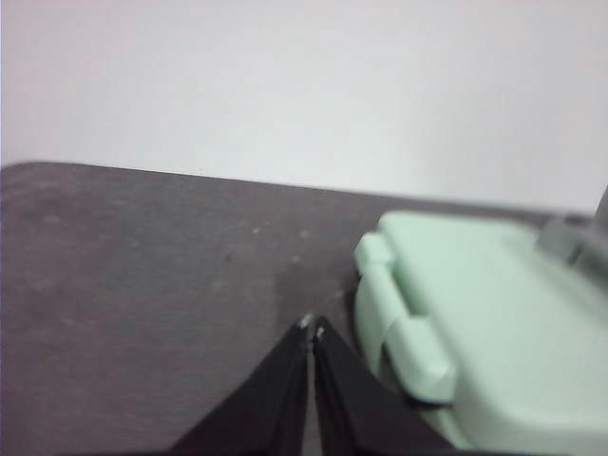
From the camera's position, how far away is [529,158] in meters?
0.761

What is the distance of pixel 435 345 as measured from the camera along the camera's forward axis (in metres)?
0.252

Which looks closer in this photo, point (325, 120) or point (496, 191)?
point (325, 120)

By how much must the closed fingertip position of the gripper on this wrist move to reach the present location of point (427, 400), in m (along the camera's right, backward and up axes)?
(0.063, -0.115, -0.065)

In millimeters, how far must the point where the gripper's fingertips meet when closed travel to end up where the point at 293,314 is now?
275

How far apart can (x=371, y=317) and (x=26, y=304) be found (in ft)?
0.912

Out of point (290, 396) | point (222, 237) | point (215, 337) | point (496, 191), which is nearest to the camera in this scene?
point (290, 396)

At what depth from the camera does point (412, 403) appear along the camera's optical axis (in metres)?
0.247

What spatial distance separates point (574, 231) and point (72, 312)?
0.405 m

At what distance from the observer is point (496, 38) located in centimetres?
67.4

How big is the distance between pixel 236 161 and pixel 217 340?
41.6 cm

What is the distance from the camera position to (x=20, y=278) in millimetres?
382

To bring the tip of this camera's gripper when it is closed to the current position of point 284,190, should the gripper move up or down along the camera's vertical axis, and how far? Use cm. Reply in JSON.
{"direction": "up", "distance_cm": 9.2}

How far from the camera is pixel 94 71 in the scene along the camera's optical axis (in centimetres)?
63.1

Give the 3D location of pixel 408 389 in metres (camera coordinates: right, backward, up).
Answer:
(0.054, -0.244, -0.091)

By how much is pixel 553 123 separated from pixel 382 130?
29.6cm

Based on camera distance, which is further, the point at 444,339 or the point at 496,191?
the point at 496,191

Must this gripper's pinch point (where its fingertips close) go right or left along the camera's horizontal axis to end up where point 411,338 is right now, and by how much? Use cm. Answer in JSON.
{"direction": "right", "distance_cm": 5.9}

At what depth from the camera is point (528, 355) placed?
0.798ft

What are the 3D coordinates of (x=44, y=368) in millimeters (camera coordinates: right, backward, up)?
(-181, -294, -95)

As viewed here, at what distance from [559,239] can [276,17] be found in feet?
1.604

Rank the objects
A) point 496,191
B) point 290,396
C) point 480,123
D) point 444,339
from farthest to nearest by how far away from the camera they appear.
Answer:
point 496,191 > point 480,123 > point 444,339 > point 290,396

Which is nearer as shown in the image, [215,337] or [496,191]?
[215,337]

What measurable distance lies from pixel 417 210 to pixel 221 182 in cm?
32.0

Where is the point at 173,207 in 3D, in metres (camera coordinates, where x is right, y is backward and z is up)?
(-0.183, -0.575, 0.028)

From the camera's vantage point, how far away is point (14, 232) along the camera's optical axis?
17.94 inches

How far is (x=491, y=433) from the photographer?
0.691 ft
